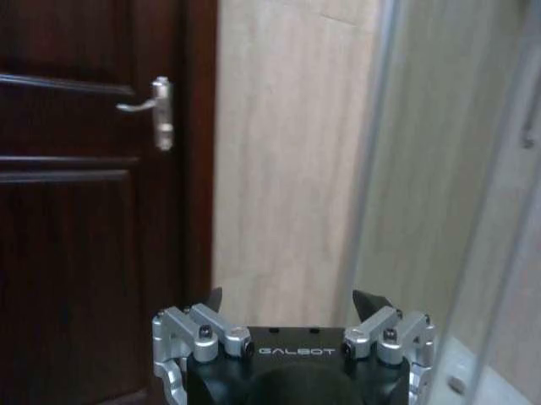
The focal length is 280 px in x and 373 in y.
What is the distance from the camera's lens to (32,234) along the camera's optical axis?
0.657 metres

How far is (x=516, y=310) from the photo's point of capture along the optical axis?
109.8 cm

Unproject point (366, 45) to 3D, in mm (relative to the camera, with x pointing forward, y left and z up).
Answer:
(759, -256, 334)

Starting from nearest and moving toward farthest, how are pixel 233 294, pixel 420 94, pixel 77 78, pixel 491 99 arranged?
pixel 77 78
pixel 233 294
pixel 420 94
pixel 491 99

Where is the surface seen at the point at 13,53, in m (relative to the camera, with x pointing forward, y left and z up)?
(0.564, 0.531, 0.234)

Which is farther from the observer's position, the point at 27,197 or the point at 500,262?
the point at 500,262

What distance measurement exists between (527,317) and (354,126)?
3.090ft

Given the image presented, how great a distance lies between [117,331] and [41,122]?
45.7 cm

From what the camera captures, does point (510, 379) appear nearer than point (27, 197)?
No

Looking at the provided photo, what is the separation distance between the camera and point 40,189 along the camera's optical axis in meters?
0.639

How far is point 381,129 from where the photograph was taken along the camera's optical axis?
0.842 meters

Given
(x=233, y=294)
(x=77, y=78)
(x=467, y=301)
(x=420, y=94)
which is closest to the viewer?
(x=77, y=78)

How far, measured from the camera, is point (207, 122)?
641 mm

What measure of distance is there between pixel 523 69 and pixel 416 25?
1.876 feet

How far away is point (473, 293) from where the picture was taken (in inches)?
48.24

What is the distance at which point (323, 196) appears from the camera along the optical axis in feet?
2.737

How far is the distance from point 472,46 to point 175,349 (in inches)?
46.42

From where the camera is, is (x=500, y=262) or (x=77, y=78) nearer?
(x=77, y=78)

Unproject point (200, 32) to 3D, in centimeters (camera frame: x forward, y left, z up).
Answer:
(59.4, 15.8, 28.2)

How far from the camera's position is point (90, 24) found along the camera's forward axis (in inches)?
23.52

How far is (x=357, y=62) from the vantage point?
76.2cm

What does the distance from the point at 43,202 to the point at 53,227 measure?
0.164 ft

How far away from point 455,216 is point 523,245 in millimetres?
255
